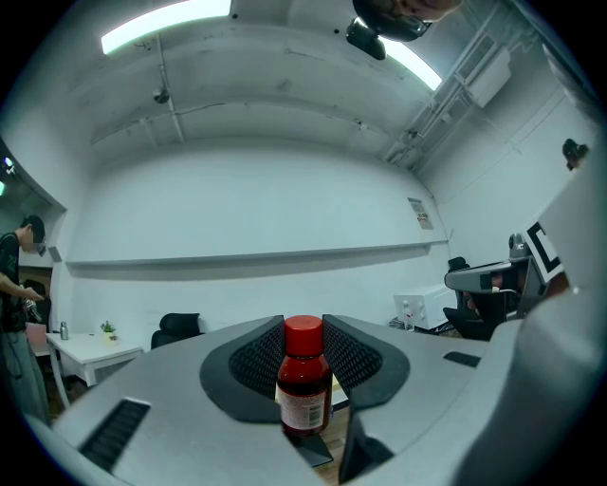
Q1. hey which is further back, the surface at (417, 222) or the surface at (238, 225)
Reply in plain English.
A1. Of the surface at (417, 222) and the surface at (238, 225), the more remote from the camera is the surface at (417, 222).

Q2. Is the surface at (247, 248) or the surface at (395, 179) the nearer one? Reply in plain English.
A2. In the depth comparison of the surface at (247, 248) and the surface at (395, 179), the closer one is the surface at (247, 248).

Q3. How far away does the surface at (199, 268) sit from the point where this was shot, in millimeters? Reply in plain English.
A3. Along the camera's viewing axis, the surface at (199, 268) is 1056 millimetres out.

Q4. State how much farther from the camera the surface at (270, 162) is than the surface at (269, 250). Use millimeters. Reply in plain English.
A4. The offset in depth of the surface at (270, 162) relative to the surface at (269, 250) is 380 millimetres.

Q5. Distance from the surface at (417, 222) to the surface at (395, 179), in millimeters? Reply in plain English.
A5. The direct distance between the surface at (395, 179) and the surface at (417, 222) works out to 806 millimetres.

